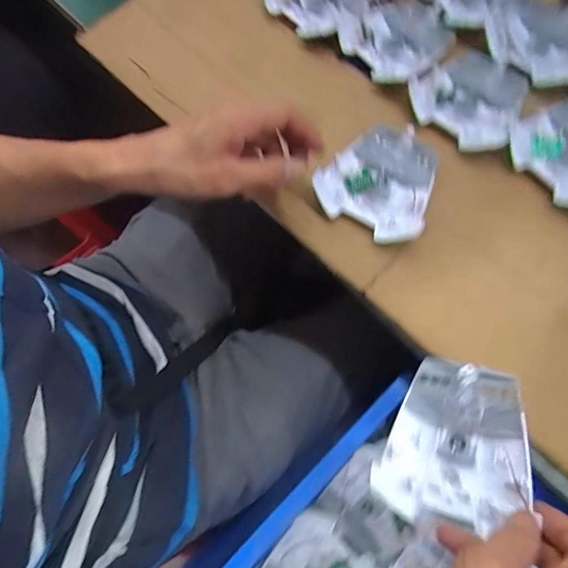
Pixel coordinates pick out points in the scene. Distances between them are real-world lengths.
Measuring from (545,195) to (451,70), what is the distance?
151 mm

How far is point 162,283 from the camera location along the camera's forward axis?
0.48 meters

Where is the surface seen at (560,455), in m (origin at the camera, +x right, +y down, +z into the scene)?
(0.216, 0.134, 0.333)

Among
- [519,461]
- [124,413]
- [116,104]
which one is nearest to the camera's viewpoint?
[519,461]

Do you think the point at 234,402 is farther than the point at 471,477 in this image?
Yes

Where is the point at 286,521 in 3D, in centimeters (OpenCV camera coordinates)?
(0.2, 21.9, 39.3)

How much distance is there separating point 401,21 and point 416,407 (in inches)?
15.41

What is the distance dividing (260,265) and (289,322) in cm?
10.2

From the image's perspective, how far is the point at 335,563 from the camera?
0.39 m

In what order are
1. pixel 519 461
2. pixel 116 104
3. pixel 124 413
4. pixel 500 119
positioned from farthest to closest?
1. pixel 116 104
2. pixel 500 119
3. pixel 124 413
4. pixel 519 461

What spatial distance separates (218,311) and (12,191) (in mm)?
248

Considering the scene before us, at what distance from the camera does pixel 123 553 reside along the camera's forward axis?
37.0 cm

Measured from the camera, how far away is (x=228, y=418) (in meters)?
0.44

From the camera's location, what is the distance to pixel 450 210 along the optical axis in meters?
0.40

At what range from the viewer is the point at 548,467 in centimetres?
33.5

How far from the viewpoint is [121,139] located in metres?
0.32

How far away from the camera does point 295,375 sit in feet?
1.56

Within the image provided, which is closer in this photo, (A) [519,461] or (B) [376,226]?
(A) [519,461]

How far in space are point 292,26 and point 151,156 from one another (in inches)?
9.60

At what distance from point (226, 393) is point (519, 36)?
1.595 ft

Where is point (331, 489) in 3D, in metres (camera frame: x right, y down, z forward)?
(0.047, 0.205, 0.426)

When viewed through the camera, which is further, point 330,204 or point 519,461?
point 330,204

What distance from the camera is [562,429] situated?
13.37 inches
